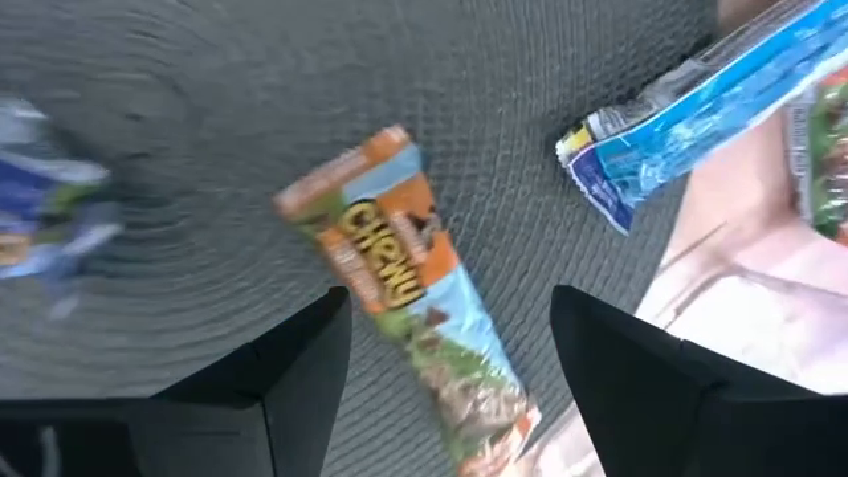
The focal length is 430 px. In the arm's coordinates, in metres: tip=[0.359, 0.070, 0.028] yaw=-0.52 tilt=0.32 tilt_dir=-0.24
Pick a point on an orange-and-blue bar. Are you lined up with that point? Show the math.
Orange-and-blue bar: at (403, 286)
Where the gripper would land: (434, 281)
Error right in the picture: about -0.010 m
Error up in the picture: about -0.001 m
Picture right, in the arm's axes = (cos(yaw), sin(yaw)) = (cos(-0.52), sin(-0.52)) = (0.868, -0.497)
Picture up, in the arm's axes = (-sin(yaw), cos(yaw)) = (0.497, 0.868)
Move = error right * picture right + error up * picture up = -0.010 * (0.868, -0.497) + (-0.001) * (0.497, 0.868) = (-0.009, 0.004) m
Target = tip + move = (0.359, 0.070) + (-0.009, 0.004) = (0.350, 0.074) m
Length of the move = sqrt((-0.009)^2 + 0.004^2) = 0.010 m
Lined up (within 0.02 m)? 0.010 < 0.02, so yes
